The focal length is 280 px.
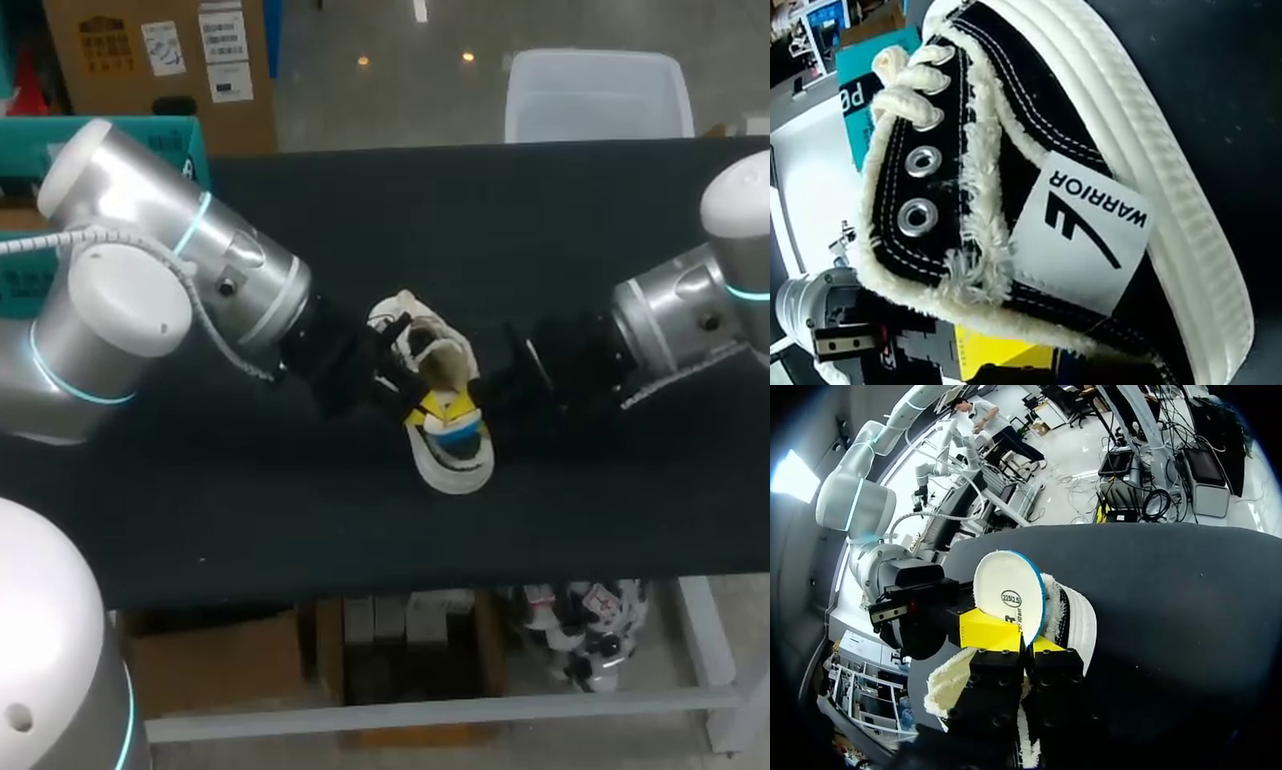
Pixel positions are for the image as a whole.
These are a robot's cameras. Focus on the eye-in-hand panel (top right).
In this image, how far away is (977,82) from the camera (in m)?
0.094

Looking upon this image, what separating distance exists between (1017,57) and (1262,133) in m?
0.086

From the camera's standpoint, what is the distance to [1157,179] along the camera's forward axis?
0.081 meters

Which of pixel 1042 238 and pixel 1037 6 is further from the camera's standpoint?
pixel 1037 6

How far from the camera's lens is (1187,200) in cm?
7.8

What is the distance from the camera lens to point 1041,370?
0.074 metres

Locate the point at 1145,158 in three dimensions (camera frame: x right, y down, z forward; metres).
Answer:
(0.038, -0.011, 0.084)

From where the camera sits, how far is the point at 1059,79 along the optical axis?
0.295 feet

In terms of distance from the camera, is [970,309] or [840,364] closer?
[970,309]

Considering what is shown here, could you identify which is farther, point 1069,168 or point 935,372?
point 935,372

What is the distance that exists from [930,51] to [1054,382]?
0.131 metres

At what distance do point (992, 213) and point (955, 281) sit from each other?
2.1cm

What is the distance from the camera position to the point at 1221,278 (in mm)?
69

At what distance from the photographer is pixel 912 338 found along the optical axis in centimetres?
12.1

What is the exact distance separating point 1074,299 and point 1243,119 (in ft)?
0.241

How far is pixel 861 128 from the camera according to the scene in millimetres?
351

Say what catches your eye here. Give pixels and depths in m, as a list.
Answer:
- shoebox [865, 60]: 0.365 m

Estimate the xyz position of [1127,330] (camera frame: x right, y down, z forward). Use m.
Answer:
(0.028, 0.039, 0.070)
